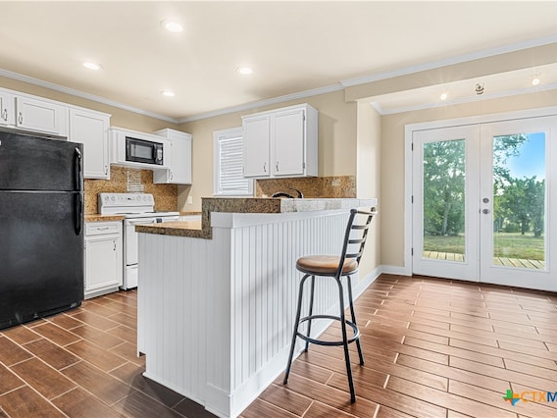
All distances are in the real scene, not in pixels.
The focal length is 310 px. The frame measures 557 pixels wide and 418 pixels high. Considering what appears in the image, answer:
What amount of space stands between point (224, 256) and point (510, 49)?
3.15 m

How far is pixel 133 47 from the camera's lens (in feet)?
9.24

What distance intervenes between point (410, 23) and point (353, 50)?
1.82ft

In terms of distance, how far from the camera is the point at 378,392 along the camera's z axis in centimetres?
184

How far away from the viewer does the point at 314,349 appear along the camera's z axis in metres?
2.38

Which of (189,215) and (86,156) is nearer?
(86,156)

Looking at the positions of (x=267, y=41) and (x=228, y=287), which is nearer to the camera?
(x=228, y=287)

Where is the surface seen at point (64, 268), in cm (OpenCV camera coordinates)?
(-213, 59, 308)

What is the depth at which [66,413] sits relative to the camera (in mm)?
1622

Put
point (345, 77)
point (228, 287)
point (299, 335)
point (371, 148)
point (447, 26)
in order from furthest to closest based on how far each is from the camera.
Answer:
point (371, 148) > point (345, 77) > point (447, 26) > point (299, 335) > point (228, 287)

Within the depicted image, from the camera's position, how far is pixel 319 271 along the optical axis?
184 cm

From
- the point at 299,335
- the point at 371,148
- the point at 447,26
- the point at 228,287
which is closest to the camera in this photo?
the point at 228,287

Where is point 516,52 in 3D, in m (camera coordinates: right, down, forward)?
(2.13, -1.40, 2.86)

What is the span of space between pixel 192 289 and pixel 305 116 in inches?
104

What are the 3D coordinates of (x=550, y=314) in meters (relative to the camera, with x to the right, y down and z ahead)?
(2.63, 1.02, 3.09)

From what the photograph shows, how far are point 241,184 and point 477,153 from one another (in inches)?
129

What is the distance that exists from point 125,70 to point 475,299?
456 centimetres

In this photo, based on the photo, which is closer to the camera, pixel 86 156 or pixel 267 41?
pixel 267 41

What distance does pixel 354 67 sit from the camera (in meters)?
3.30

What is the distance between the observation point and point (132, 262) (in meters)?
3.94

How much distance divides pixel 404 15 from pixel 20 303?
13.1 feet

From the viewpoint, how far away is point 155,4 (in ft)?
7.23

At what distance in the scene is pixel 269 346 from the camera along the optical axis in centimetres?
196
